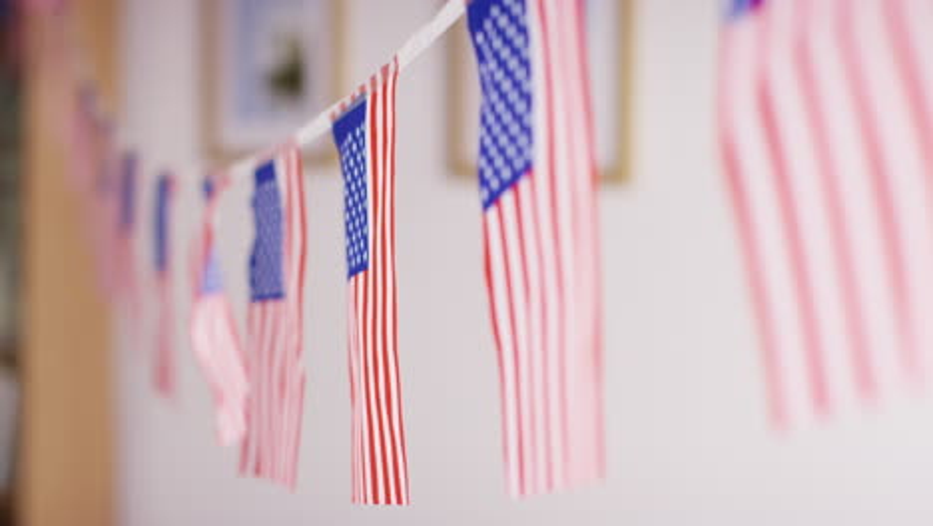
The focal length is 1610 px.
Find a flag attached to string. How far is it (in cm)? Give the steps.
Position in the image: (373, 289)
Endpoints: (369, 82), (377, 501)
Size in the image = √((377 - 369)² + (501 - 82)²) = 419 px
Real size ≈ 20.3 cm
Depth = focal length × real size / size in the image = 1610 × 20.3 / 419 = 78.0 cm
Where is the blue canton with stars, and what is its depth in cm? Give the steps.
Position in the image: (353, 184)
Endpoints: (351, 108), (357, 271)
Size in the image = √((357 - 351)² + (271 - 108)²) = 163 px
Real size ≈ 8.2 cm
Depth = focal length × real size / size in the image = 1610 × 8.2 / 163 = 81.0 cm
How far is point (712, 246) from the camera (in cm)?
104.2
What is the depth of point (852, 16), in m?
0.59
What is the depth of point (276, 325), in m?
0.93
